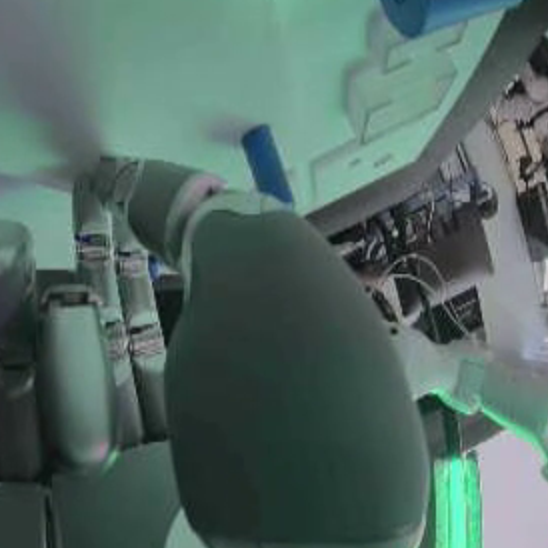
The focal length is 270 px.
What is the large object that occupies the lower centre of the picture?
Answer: It is a smooth, rounded, grey-green part of a robotic hand.
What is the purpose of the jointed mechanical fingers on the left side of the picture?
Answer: Grasping and manipulating objects.
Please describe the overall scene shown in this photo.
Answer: A robotic hand with jointed fingers is seen up close near a pale surface tinted green, on which blue cylindrical objects and a pale raised shape are visible. In the background to the right are a cluttered area with dark equipment and cables, a pale robotic-looking limb, and bright green light.
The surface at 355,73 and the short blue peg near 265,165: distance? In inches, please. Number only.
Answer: 2.9
